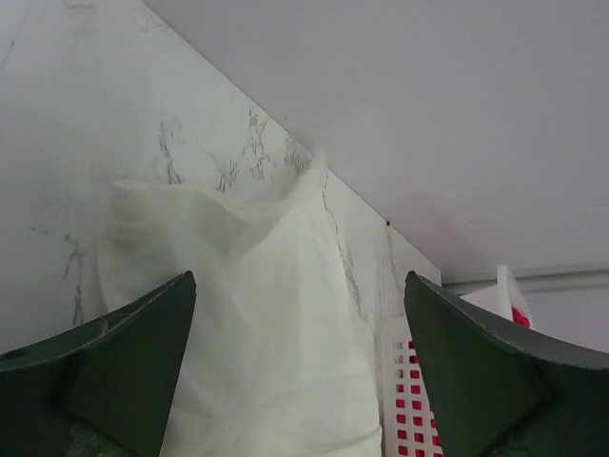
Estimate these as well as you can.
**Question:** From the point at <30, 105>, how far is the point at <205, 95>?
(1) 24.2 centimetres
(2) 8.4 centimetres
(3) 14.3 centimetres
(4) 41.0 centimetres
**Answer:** (2)

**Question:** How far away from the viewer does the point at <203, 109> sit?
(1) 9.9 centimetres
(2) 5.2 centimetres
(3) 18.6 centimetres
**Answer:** (3)

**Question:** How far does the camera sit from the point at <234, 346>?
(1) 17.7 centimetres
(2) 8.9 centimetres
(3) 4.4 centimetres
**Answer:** (1)

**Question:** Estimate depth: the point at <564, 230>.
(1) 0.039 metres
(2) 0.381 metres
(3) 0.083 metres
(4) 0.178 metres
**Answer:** (2)

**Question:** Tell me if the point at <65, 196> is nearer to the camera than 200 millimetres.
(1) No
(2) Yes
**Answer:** (2)

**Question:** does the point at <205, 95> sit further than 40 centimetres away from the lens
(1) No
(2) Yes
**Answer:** (1)

